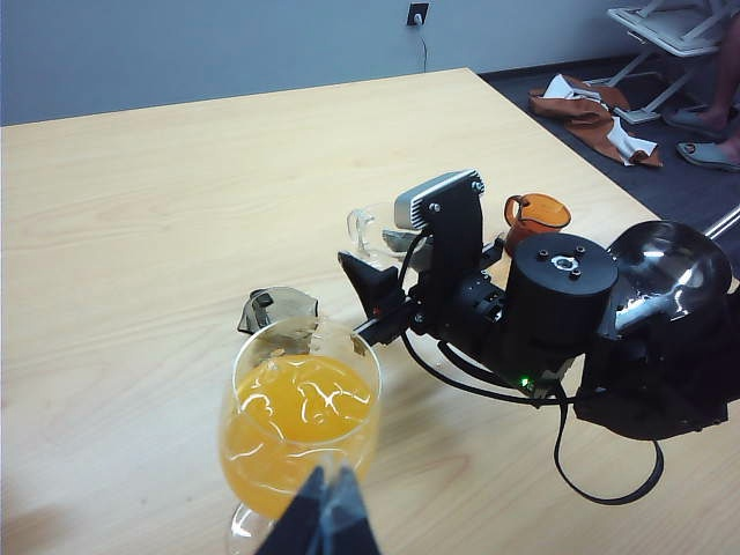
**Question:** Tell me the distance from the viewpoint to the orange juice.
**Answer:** 247 mm.

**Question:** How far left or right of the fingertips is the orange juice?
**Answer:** 27 mm left.

